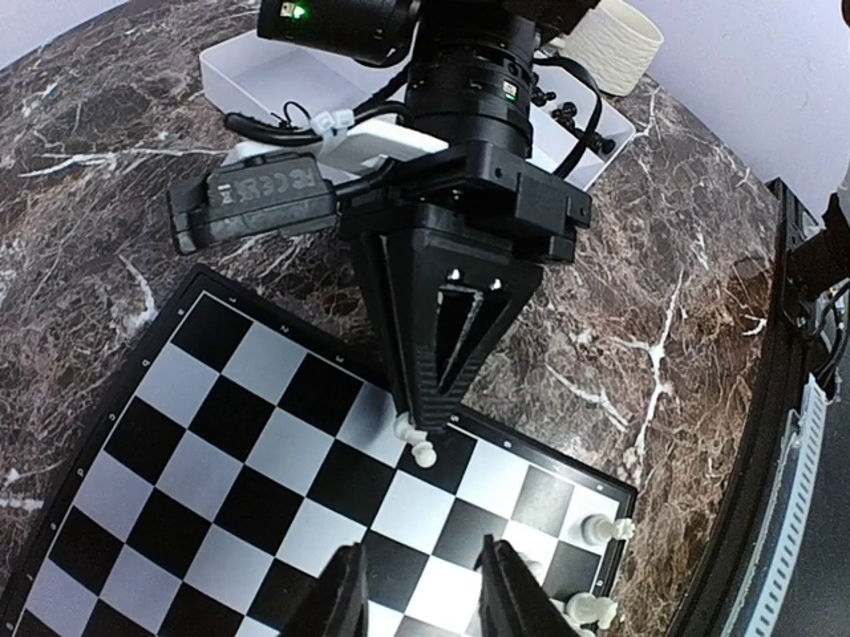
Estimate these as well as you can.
Please report the distance between the fingertips and the white pawn @ [586, 609]. 155 millimeters
How far to go forward till I'm level with the small white plastic chessman @ [423, 451]? 77 millimeters
Please check if the fingers are aligned to the small white plastic chessman @ [423, 451] within 14 millimeters. (yes/no) no
